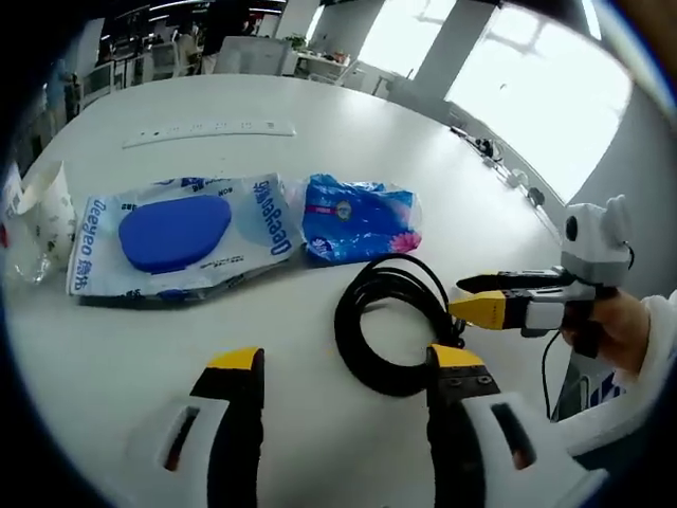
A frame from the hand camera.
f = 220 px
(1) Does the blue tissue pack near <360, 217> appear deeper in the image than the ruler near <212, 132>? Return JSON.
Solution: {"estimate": false}
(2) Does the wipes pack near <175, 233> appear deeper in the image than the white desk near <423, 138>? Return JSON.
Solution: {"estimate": false}
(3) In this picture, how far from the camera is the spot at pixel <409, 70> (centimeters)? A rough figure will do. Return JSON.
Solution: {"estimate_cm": 221}
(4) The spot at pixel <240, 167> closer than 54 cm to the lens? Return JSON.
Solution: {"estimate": true}
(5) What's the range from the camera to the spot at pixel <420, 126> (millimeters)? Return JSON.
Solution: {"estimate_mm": 722}
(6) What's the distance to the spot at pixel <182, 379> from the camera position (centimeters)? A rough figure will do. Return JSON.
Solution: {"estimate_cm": 9}
